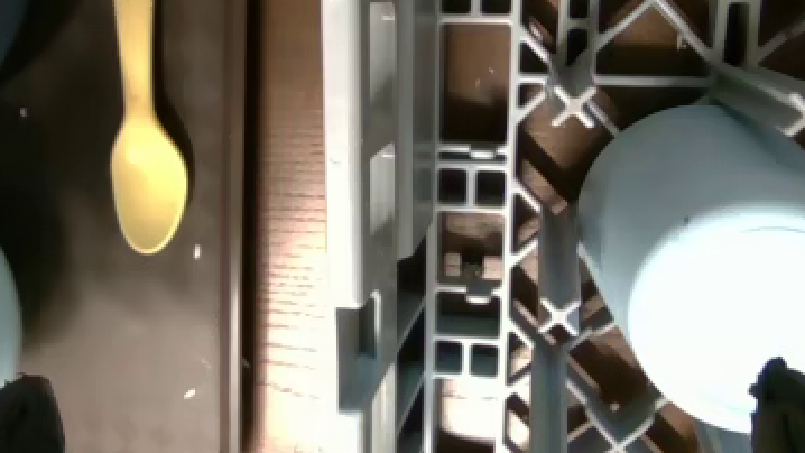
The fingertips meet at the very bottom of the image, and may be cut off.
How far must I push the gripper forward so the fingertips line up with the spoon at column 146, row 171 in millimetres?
193

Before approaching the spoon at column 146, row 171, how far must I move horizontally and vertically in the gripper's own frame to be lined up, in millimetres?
100 left, then 51 down

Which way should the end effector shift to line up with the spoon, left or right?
left

